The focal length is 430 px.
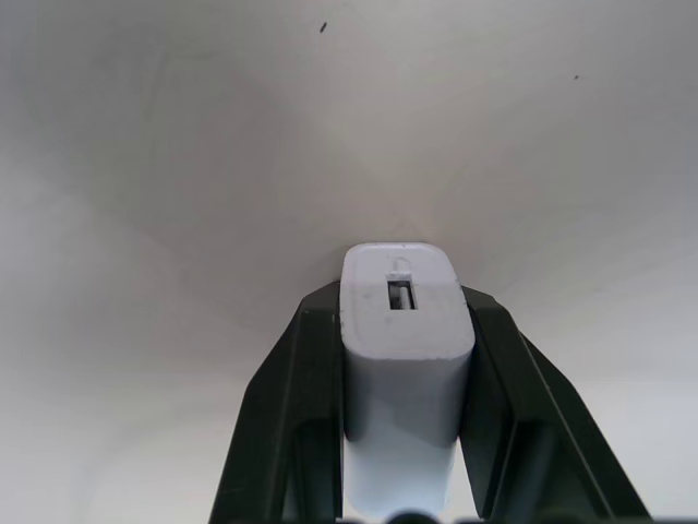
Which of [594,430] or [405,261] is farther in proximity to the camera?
[405,261]

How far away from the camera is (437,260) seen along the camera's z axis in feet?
0.278

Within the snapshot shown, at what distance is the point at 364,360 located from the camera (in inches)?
2.68

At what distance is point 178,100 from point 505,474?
82 mm

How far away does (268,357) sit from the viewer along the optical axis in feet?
0.219

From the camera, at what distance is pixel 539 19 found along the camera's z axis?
0.237ft

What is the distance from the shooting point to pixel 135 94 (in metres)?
0.075

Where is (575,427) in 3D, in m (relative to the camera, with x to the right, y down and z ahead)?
(0.032, 0.023, 0.060)

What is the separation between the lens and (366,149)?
0.082 metres

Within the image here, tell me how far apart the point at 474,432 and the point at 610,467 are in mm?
20

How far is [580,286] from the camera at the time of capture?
102 millimetres

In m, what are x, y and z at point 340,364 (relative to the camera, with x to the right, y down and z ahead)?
(-0.001, 0.016, 0.067)

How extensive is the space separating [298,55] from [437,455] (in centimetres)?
7.6

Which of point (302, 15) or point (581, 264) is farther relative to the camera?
point (581, 264)

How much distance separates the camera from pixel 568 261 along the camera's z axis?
0.098 meters

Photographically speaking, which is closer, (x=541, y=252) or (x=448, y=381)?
(x=448, y=381)

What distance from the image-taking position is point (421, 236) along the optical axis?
0.307ft

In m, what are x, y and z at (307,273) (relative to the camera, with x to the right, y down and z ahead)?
(-0.009, 0.002, 0.097)

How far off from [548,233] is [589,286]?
0.021m
